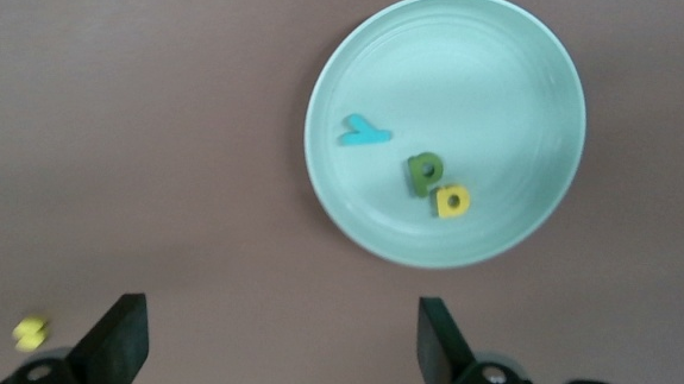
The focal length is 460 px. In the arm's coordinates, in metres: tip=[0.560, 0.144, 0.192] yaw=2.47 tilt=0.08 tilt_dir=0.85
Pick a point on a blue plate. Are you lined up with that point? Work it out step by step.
Blue plate: at (447, 113)
Going straight down, the gripper lands at: (301, 168)
Offset right in the image ~ 0.110 m
Offset up in the image ~ 0.042 m
Image right, in the arm's axes = (cos(yaw), sin(yaw)) = (cos(2.47), sin(2.47)) = (-0.783, 0.622)
Image up, in the arm's axes = (-sin(yaw), cos(yaw)) = (-0.622, -0.783)
Move = offset right * image right + offset up * image up = 0.110 * (-0.783, 0.622) + 0.042 * (-0.622, -0.783) = (-0.112, 0.036) m
Target = tip + move = (0.560, 0.144) + (-0.112, 0.036) = (0.448, 0.180) m
Distance to move = sqrt((-0.112)**2 + 0.036**2) = 0.118 m
Lined up (within 0.02 m)? 0.118 >= 0.02, so no
